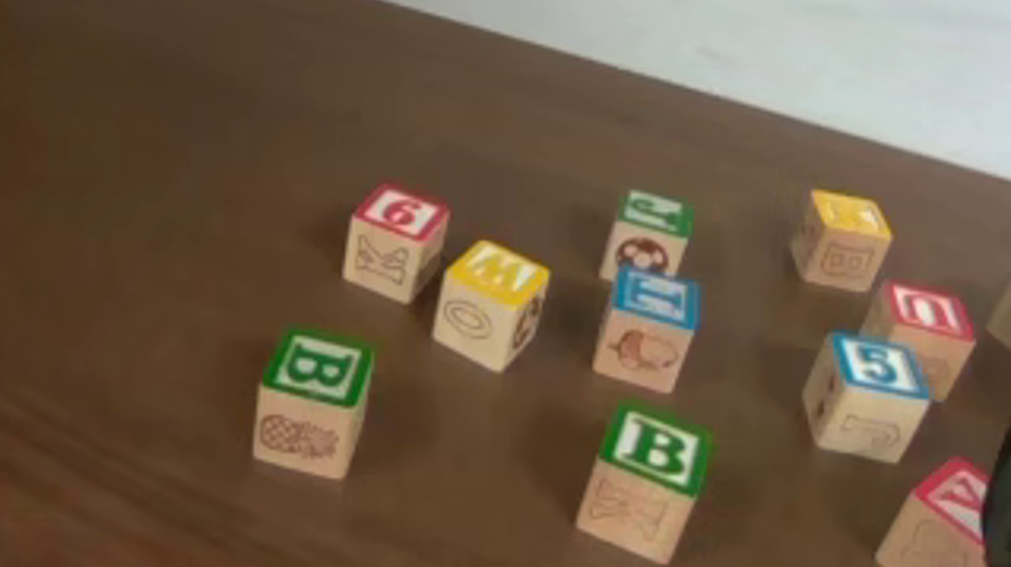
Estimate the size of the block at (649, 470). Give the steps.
Physical size: about 4.1 cm
Opposite edges: (621, 545), (671, 415)
Size in the image = sqrt((671 - 621)^2 + (545 - 415)^2) = 139 px
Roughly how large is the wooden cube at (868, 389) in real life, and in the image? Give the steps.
Physical size: about 3.9 cm
Opposite edges: (855, 451), (878, 343)
Size in the image = sqrt((878 - 855)^2 + (451 - 343)^2) = 110 px
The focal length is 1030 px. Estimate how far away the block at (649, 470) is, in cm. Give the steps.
Depth = focal length * physical size / size in the image = 1030 * 4.1 / 139 = 30.4 cm
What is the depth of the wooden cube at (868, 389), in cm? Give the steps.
Depth = focal length * physical size / size in the image = 1030 * 3.9 / 110 = 36.5 cm
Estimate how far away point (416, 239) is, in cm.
38.7
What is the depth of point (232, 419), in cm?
33.3
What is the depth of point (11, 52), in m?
0.533
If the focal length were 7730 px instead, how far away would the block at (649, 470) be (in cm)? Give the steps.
Depth = focal length * physical size / size in the image = 7730 * 4.1 / 139 = 228.0 cm
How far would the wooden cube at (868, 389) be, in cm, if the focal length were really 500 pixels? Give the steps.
Depth = focal length * physical size / size in the image = 500 * 3.9 / 110 = 17.7 cm
